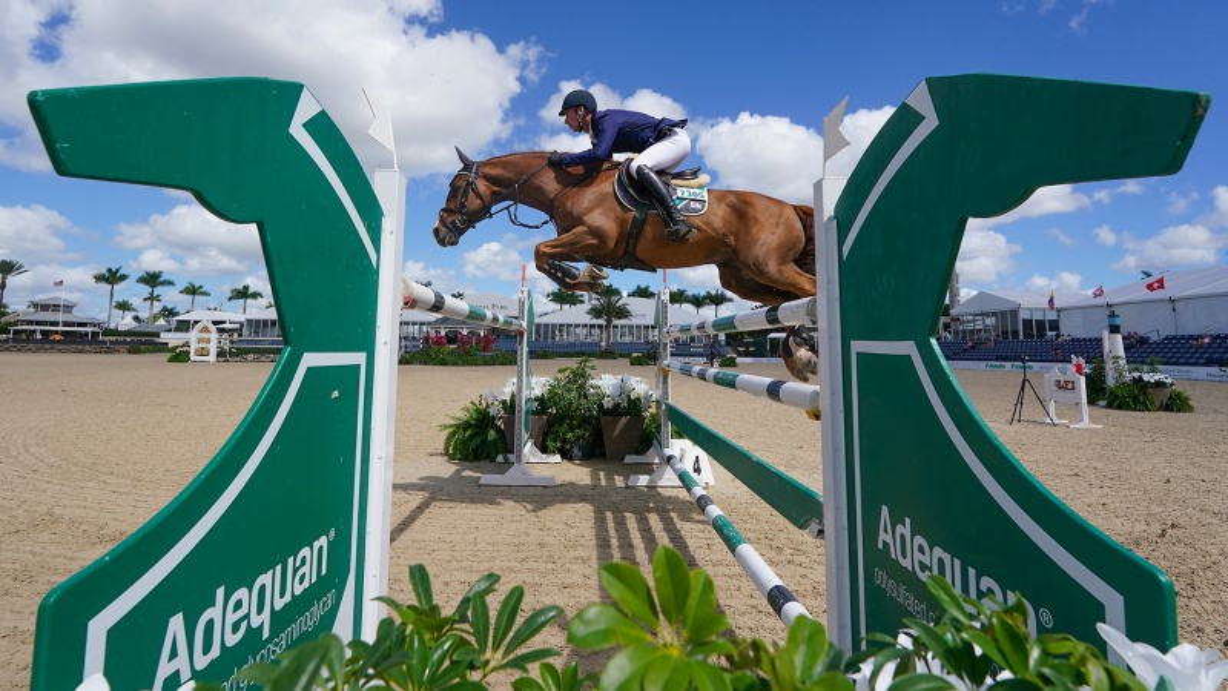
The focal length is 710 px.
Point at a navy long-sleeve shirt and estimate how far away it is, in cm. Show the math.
Pixel: (620, 135)
Edges: (562, 157), (685, 120)
Apparent size = √((685 - 562)² + (157 - 120)²) = 128 px
Physical size ≈ 84.4 cm
Distance = focal length × physical size / apparent size = 710 × 84.4 / 128 = 468.2 cm
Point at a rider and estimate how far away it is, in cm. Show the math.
Pixel: (631, 140)
Edges: (567, 95), (693, 229)
Apparent size = √((693 - 567)² + (229 - 95)²) = 184 px
Physical size ≈ 120.2 cm
Distance = focal length × physical size / apparent size = 710 × 120.2 / 184 = 463.8 cm
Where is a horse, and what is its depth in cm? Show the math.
Pixel: (622, 240)
Edges: (450, 188), (812, 274)
Apparent size = √((812 - 450)² + (274 - 188)²) = 372 px
Physical size ≈ 242.3 cm
Distance = focal length × physical size / apparent size = 710 × 242.3 / 372 = 462.5 cm
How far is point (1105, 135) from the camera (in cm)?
146.5
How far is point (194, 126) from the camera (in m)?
1.624
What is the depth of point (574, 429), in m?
6.265
